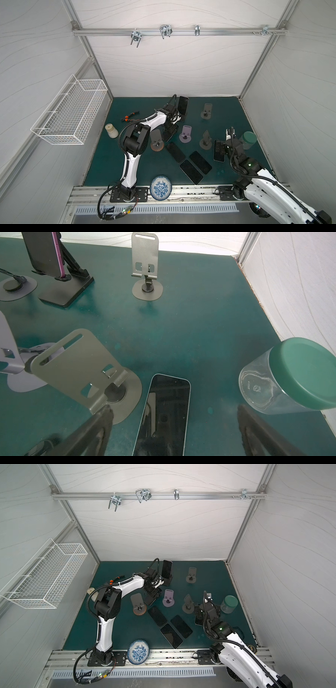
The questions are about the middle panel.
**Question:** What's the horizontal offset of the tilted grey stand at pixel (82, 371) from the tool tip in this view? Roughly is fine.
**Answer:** left by 0.10 metres

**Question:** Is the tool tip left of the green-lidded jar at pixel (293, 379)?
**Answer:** yes

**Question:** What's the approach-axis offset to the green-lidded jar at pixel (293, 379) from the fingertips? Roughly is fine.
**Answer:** approx. 0.05 metres

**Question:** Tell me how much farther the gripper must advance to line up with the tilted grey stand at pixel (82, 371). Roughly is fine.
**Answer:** approx. 0.05 metres

